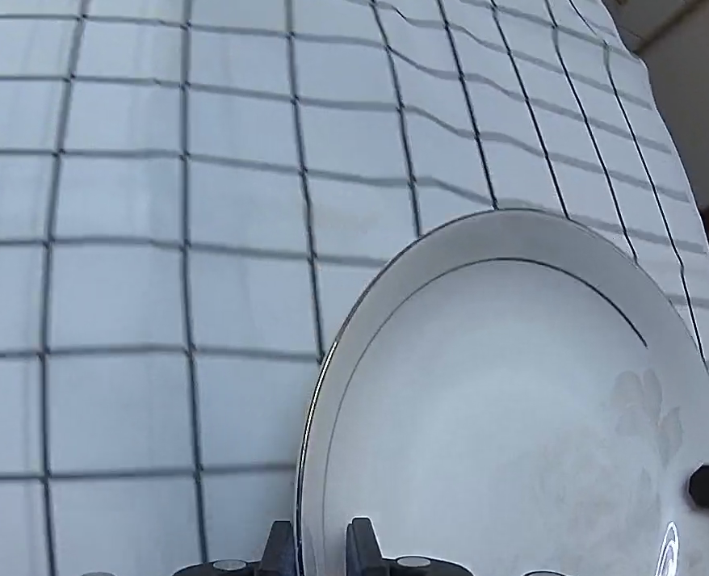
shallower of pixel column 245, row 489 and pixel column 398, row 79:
Pixel column 245, row 489.
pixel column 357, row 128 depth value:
251mm.
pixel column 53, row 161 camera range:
191mm.
